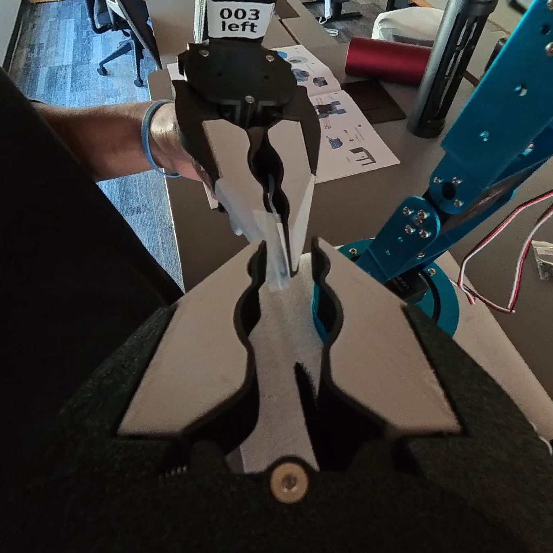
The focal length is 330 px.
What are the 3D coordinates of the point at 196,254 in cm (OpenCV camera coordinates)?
(-9.3, -2.7, 39.6)

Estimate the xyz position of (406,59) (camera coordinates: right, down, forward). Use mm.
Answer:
(230, -379, 554)

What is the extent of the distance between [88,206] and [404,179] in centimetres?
39.3

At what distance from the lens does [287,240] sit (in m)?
0.181

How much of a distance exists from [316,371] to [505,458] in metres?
0.258

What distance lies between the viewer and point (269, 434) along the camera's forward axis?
0.281 metres

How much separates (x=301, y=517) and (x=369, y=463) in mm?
15

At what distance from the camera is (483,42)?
2.249 feet

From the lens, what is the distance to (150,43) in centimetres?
136.6

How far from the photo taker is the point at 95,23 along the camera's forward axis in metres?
2.435

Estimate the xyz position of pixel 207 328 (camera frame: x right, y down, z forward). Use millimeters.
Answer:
(-18, 14, 88)

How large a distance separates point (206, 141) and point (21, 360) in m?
0.161

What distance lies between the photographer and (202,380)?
7.4cm

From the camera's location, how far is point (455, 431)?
0.201 feet

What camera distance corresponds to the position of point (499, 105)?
0.100m

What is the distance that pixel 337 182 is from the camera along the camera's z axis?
1.495 feet

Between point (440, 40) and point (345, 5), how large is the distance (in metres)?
4.161
